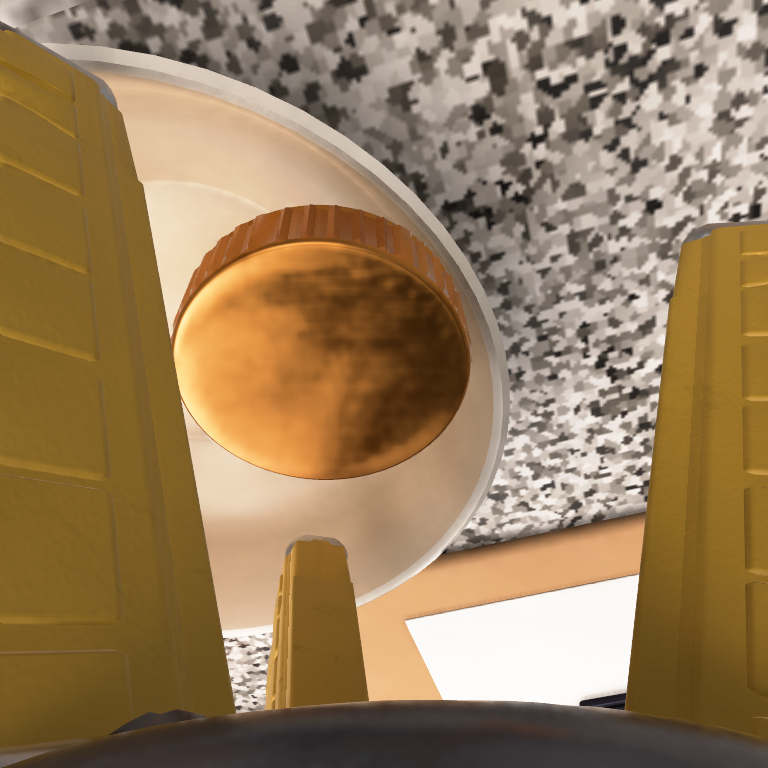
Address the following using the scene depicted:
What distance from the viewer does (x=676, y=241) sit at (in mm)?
192

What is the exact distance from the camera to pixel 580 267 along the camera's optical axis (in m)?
0.197

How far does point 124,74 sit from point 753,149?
156 millimetres

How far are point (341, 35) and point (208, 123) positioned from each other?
0.125 feet

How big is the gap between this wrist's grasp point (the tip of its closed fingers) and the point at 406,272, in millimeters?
23

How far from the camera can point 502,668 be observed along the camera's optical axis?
1.033ft

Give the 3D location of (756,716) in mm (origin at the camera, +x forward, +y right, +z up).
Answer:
(57, 32, -28)

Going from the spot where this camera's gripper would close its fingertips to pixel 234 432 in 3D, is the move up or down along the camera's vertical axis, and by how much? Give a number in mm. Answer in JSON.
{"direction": "down", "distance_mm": 19}

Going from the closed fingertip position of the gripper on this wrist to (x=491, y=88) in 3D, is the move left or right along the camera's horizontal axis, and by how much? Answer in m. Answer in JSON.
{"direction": "right", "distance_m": 0.028}

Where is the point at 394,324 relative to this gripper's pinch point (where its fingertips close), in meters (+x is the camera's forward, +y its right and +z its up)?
(-0.013, 0.004, 0.002)

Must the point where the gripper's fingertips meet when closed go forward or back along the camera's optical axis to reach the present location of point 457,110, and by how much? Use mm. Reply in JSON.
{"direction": "forward", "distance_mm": 33}

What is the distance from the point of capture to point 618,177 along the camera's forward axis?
0.180 meters

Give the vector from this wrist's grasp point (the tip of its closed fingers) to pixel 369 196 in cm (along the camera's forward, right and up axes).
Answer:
(1.8, -0.1, 3.4)

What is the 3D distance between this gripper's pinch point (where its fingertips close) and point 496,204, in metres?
0.071

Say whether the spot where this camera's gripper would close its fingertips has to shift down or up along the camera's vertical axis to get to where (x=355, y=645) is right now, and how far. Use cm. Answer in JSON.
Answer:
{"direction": "down", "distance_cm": 5.9}

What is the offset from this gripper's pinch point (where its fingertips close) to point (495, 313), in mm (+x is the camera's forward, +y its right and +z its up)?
(70, 36, 13)

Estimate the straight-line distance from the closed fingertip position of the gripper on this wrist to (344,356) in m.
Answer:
0.011

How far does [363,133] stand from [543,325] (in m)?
0.081

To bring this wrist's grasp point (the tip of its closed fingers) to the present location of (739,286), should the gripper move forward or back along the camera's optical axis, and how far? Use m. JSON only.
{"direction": "back", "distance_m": 0.033}

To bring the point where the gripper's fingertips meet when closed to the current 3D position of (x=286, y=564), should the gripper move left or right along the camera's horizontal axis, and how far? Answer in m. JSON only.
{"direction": "left", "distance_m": 0.022}
